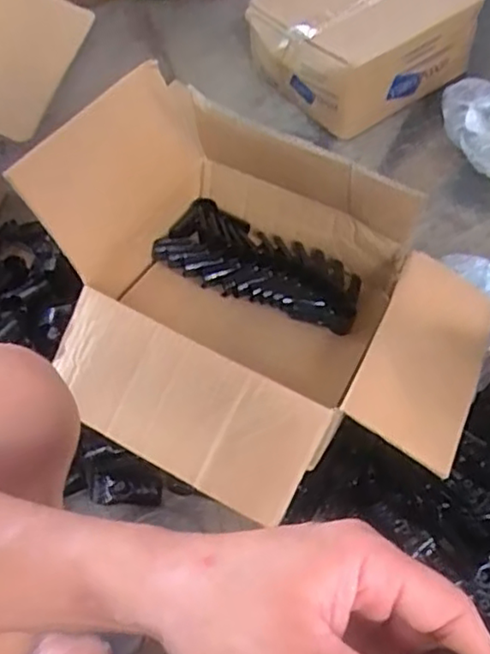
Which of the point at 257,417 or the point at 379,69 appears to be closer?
the point at 257,417

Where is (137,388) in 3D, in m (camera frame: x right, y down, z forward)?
(-0.114, 0.066, 0.681)

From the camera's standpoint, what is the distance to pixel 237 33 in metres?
1.366

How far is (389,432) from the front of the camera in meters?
0.667

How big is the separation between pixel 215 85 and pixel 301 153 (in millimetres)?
657

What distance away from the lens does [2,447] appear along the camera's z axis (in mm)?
365

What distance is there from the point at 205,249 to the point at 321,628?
2.212 feet

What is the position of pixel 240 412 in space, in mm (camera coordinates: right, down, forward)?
(-5, 89, 659)

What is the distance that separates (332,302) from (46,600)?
23.71 inches

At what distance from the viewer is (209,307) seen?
0.841 metres

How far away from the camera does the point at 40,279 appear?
0.902 meters

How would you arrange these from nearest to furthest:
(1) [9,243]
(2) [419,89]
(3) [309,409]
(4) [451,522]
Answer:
(3) [309,409], (4) [451,522], (1) [9,243], (2) [419,89]

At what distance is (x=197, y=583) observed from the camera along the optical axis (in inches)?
9.79

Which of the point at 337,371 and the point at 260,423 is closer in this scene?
the point at 260,423

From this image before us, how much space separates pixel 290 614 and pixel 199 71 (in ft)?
4.180

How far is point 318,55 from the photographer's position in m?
1.099

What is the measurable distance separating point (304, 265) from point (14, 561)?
2.129 feet

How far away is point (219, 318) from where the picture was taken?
0.836 m

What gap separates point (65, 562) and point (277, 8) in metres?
1.150

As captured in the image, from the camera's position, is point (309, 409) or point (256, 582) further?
point (309, 409)

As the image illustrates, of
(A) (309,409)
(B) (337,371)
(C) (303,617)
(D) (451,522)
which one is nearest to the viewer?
(C) (303,617)

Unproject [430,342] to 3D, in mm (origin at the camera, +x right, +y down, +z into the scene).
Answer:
(213, 18, 733)

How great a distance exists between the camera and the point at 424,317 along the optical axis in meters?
0.745
